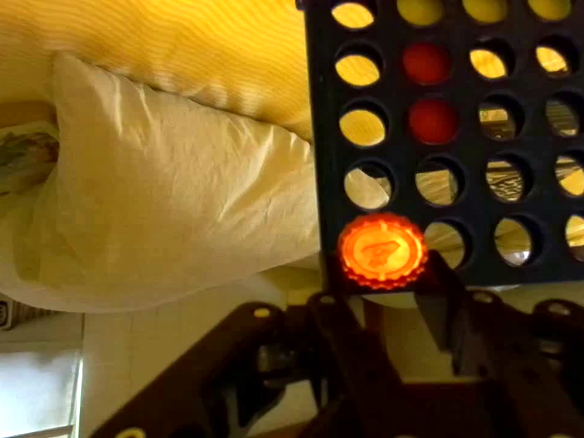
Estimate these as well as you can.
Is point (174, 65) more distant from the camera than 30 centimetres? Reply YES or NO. YES
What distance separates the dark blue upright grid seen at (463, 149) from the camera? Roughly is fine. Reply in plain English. Around 22 centimetres.
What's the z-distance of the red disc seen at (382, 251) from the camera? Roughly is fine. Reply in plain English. 15 centimetres, roughly.
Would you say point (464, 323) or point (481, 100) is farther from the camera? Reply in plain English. I'd go with point (481, 100).
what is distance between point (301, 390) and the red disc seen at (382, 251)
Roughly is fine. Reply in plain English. Around 168 centimetres.
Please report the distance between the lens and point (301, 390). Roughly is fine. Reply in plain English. It's 170 centimetres away.
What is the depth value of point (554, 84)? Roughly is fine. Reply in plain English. Depth: 22 centimetres.
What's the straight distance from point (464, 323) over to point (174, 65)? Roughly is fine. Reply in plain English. It comes to 39 centimetres.
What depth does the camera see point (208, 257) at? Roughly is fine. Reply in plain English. Roughly 53 centimetres.
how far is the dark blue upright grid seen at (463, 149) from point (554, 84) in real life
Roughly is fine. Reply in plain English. Straight line: 6 centimetres.
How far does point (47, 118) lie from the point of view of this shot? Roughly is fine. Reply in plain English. That's 49 centimetres.
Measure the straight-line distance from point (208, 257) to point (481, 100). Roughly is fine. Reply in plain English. 38 centimetres or so.
